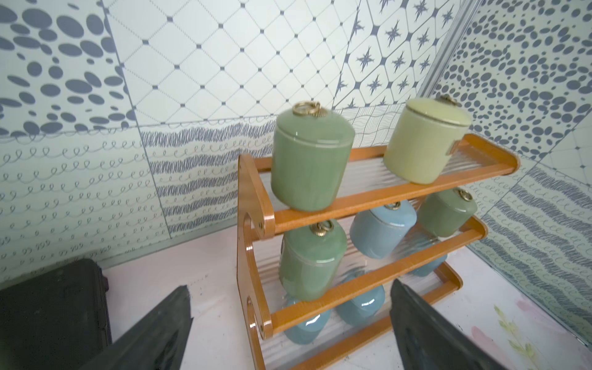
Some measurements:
<question>For the fingers to point straight at the sage green tea canister at <432, 125>, how much horizontal and vertical travel is needed?
Options: 17 cm left, 3 cm down | 17 cm right, 3 cm down | 17 cm right, 3 cm up | 17 cm left, 3 cm up</question>
<answer>17 cm right, 3 cm up</answer>
<question>How much does the wrist need to advance for the fingertips to be even with the sage green tea canister at <432, 125>?
Options: 10 cm | 18 cm</question>
<answer>18 cm</answer>
